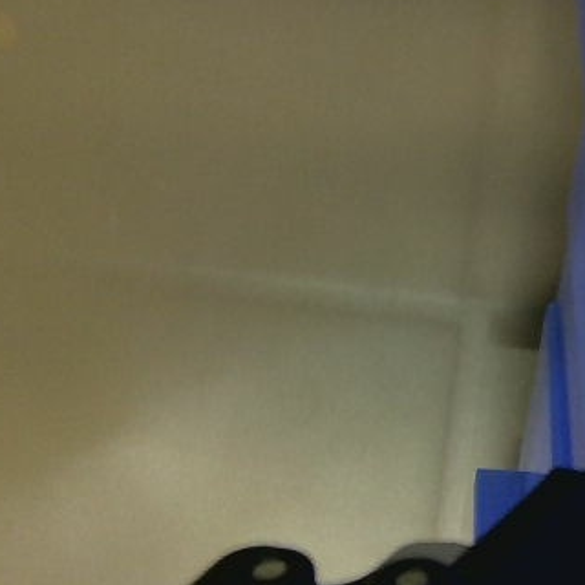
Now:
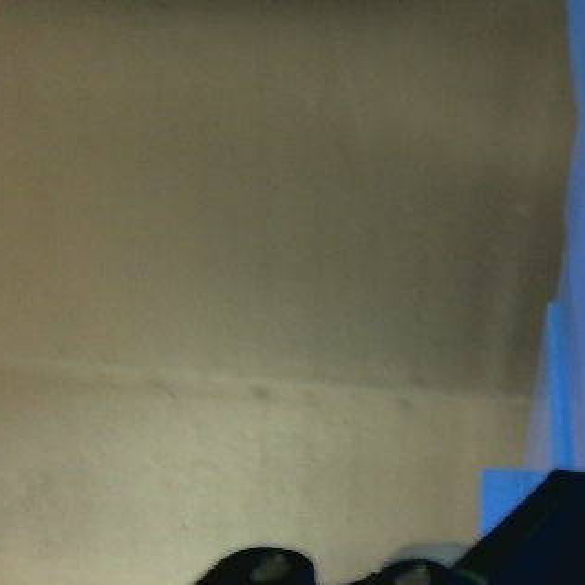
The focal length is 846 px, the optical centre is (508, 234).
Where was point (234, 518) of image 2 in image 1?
out of view
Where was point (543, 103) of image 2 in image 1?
out of view
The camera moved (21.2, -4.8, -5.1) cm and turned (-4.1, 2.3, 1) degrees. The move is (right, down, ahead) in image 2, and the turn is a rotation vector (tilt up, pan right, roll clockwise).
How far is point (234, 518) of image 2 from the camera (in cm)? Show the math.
Match in image 1: out of view, so can't triangulate
Depth by eye ≈ 38.0 cm
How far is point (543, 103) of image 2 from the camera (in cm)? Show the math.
Match in image 1: out of view, so can't triangulate
Depth by eye ≈ 29.3 cm
